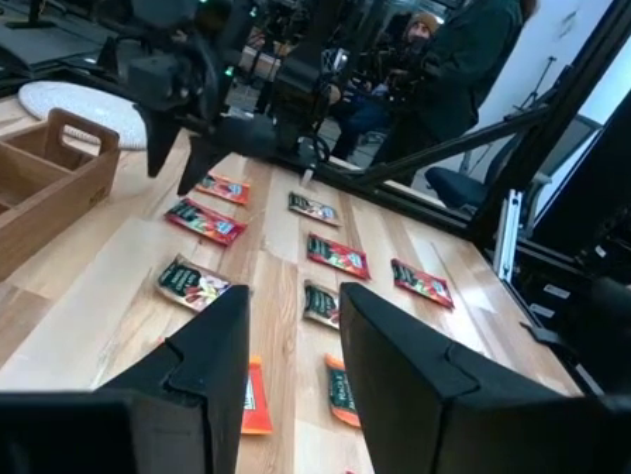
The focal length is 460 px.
(1) how much to nudge the hand left or right for the red tea sachet at (189, 215)
In inches, please. A rough figure will do. Leave out the unit. Use signs: + is left.
Solution: 3
(2) Is the gripper going to be short of the red tea sachet at (189, 215) even after moving 20 in in the direction it points?
Solution: Nope
